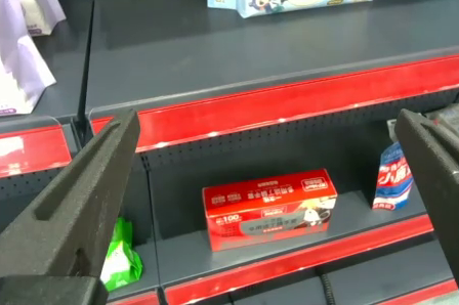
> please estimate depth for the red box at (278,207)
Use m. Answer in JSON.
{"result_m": 0.596}
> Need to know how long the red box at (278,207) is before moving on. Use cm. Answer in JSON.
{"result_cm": 23.8}
